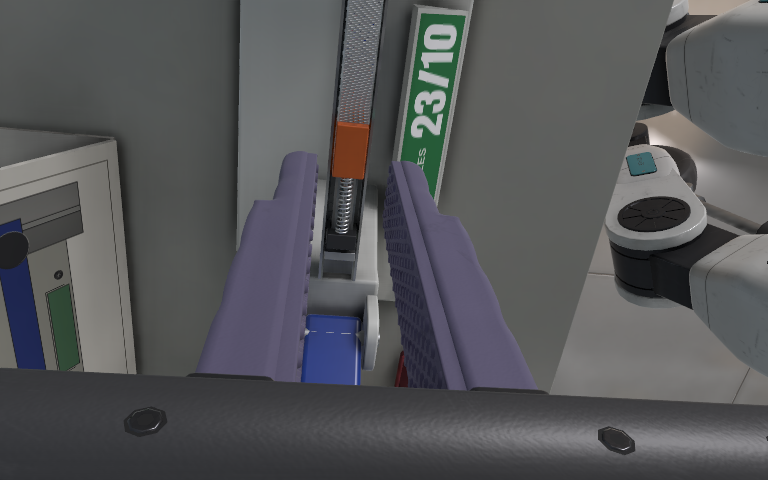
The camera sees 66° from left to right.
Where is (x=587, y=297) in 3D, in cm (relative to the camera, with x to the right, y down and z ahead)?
(45.7, 12.9, 132.3)

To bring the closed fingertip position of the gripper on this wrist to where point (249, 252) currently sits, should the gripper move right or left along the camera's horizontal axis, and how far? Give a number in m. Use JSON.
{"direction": "left", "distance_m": 0.018}

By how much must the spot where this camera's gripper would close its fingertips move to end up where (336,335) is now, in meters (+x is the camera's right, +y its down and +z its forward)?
(-0.010, 0.061, 0.060)

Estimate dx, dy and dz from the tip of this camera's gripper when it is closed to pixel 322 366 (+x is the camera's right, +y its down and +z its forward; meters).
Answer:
(-0.015, 0.073, 0.051)

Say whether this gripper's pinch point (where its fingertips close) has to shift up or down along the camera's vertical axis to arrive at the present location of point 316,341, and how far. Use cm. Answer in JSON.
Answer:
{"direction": "down", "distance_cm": 6.4}

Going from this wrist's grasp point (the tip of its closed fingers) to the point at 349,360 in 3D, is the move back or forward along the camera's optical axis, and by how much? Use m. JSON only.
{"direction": "forward", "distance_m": 0.055}

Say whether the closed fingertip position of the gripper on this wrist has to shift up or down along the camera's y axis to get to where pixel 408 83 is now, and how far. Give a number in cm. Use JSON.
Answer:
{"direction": "up", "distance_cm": 5.6}

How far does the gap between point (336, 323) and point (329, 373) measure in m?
0.024

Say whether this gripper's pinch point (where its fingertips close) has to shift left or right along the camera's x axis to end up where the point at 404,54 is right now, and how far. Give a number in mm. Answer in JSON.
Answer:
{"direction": "right", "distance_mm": 22}

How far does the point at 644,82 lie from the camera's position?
1.042 feet

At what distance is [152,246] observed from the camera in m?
0.341

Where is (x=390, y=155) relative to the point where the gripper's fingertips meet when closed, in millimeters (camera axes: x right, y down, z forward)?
(15, -27, 106)

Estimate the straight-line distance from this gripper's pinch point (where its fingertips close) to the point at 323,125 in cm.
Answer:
10.7

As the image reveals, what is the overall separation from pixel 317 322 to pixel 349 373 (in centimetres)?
2.8

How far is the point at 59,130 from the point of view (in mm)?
308

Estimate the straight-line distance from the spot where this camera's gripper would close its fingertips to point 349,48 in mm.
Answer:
56

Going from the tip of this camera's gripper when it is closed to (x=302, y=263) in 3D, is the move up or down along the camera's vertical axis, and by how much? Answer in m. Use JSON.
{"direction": "down", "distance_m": 0.023}

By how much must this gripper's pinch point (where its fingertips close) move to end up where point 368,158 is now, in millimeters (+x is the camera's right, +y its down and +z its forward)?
(5, -16, 39)

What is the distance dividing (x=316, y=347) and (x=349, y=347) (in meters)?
0.015

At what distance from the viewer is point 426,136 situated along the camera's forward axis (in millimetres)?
300
